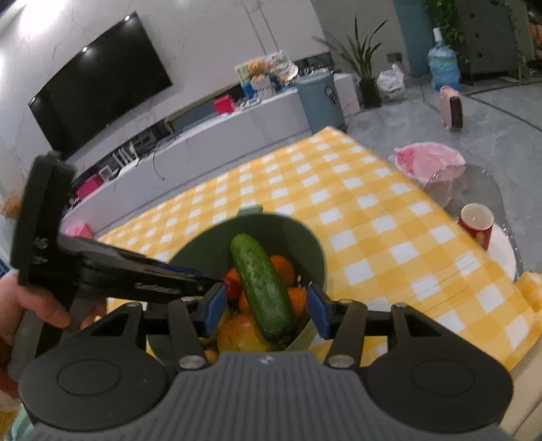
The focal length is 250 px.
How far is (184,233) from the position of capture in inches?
19.28

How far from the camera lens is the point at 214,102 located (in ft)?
5.644

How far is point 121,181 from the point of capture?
5.705 feet

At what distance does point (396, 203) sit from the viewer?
0.335m

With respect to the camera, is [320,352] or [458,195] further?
[458,195]

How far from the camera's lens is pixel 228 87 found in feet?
5.652

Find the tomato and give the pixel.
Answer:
(232, 286)

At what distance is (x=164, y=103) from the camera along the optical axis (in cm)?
169.8

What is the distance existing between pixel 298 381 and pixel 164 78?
6.514 ft

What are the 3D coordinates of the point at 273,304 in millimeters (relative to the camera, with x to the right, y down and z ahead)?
(5, 59, 198)

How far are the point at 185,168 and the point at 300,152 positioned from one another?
55.85 inches

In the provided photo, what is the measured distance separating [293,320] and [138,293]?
117 mm

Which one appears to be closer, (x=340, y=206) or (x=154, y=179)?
(x=340, y=206)

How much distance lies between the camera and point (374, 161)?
1.403 ft

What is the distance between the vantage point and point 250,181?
21.40 inches

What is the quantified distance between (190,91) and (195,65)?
0.212 meters

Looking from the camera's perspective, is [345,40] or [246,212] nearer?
[246,212]

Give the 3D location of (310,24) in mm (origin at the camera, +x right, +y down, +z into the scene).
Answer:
(329, -1575, 1466)
